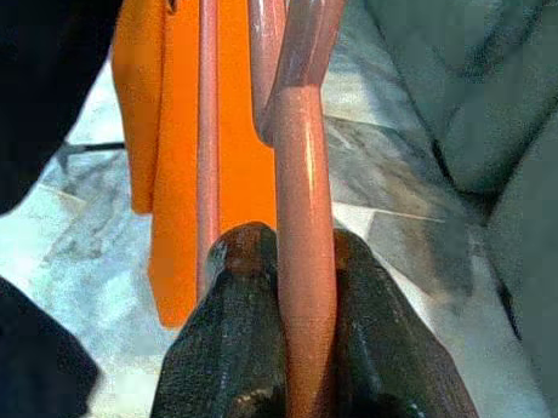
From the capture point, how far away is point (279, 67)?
0.267 ft

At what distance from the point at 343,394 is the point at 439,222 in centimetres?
104.7

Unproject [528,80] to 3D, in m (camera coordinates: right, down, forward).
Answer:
(0.440, -0.226, 0.902)

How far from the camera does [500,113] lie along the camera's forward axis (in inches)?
37.68

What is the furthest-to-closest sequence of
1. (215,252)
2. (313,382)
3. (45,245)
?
(45,245)
(215,252)
(313,382)

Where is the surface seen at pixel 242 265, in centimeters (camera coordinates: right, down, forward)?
(-0.6, 0.9, 7.5)

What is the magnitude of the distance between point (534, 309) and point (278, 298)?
0.891 metres

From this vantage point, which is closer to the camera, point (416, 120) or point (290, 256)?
point (290, 256)

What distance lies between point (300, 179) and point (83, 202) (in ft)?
3.064

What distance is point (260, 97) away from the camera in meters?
0.091

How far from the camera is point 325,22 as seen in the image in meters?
0.074

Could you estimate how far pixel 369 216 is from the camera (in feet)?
3.375

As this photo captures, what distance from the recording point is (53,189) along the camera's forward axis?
0.937 m

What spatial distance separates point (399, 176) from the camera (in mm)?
1129

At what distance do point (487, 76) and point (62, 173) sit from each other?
0.861 metres

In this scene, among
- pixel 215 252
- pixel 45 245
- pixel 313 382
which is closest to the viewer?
pixel 313 382

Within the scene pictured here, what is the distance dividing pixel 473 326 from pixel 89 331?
675mm

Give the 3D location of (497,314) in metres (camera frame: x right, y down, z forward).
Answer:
(0.408, 0.198, 0.927)

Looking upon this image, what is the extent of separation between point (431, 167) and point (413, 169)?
4.8 centimetres

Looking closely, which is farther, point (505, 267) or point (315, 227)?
point (505, 267)

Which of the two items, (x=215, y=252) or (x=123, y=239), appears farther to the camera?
(x=123, y=239)

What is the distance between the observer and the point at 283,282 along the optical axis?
0.070 m

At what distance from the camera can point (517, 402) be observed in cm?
82.7
